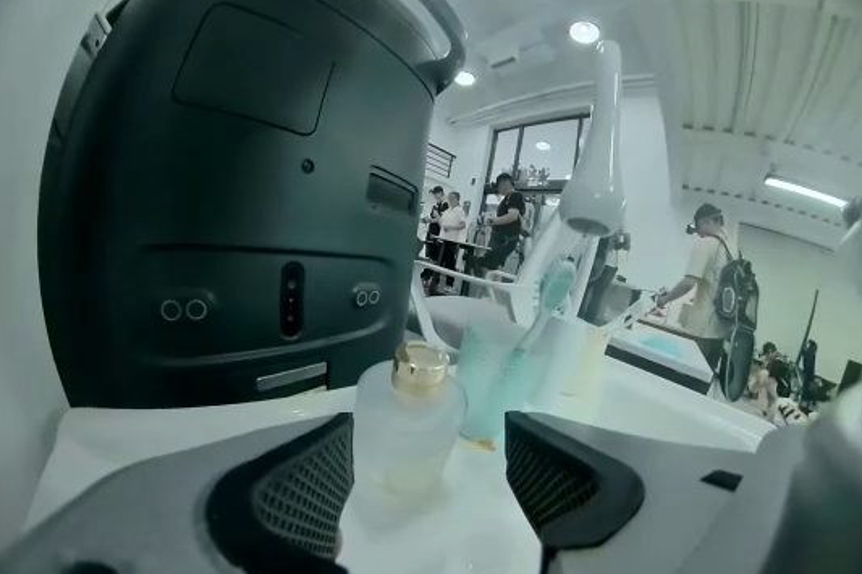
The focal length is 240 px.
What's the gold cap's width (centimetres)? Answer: 2.9
